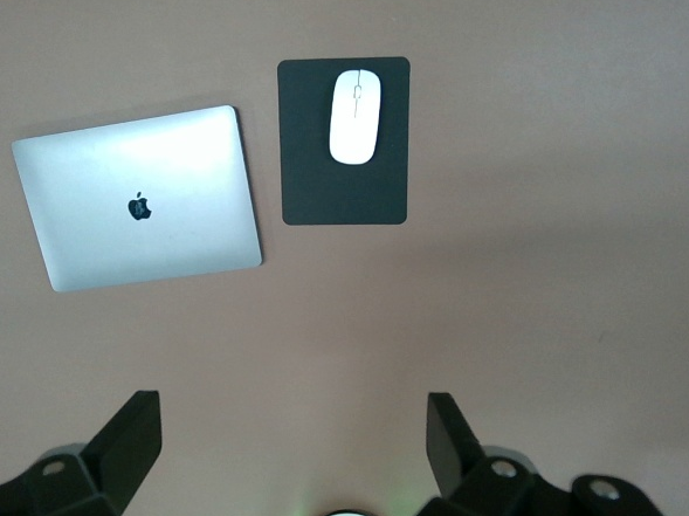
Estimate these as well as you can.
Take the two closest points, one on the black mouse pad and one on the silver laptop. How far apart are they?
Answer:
37 millimeters
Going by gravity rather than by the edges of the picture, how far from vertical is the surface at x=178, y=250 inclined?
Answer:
89°
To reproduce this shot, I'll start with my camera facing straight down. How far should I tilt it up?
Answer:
14°
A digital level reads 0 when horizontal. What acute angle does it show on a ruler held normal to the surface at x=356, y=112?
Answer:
88°
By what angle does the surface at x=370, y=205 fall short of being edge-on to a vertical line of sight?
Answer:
90°
